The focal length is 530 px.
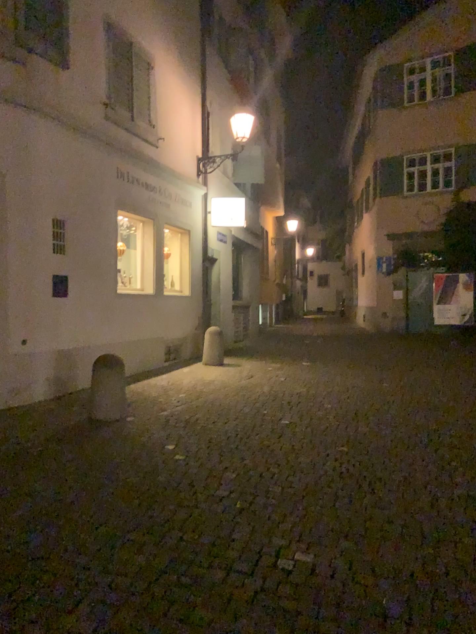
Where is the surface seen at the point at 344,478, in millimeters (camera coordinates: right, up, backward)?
(841, -1314, -4125)

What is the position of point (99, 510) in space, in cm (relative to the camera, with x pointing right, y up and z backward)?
(-90, -131, -346)

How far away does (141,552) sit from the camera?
2.94m

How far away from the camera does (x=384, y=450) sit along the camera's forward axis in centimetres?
477

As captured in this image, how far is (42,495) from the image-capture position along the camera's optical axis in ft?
11.9

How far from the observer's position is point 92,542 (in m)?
3.03

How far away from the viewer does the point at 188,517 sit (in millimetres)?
3381

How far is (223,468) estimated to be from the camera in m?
4.28

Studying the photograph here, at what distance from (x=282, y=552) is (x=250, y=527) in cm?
34

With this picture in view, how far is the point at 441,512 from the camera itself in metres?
3.54

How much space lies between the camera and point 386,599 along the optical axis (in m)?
2.56

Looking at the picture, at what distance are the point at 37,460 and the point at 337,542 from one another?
8.17 feet

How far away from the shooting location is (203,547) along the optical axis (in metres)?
3.01

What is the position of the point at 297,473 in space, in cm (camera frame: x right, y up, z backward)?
(48, -131, -422)
